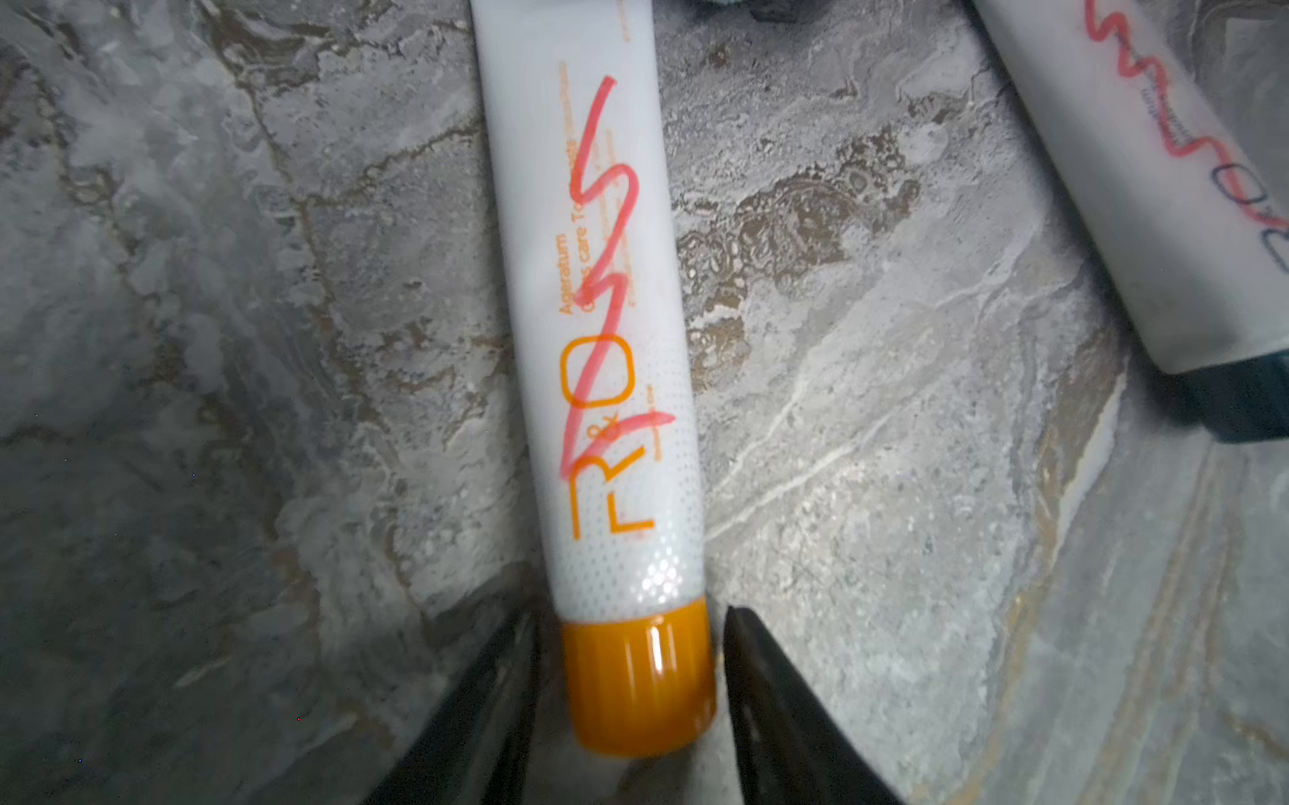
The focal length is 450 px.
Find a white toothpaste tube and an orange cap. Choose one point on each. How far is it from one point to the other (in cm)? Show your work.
White toothpaste tube: pixel (566, 54), depth ≈ 9.8 cm
Orange cap: pixel (638, 666), depth ≈ 8.1 cm
Difference across the image ≈ 11.6 cm
Depth difference = 9.8 − 8.1 = 1.7 cm
Straight-line distance = √(difference across the image² + depth difference²) = √(11.6² + 1.7²) = 11.7 cm
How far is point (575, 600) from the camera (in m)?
0.085
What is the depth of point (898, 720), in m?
0.105
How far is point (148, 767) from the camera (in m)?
0.090
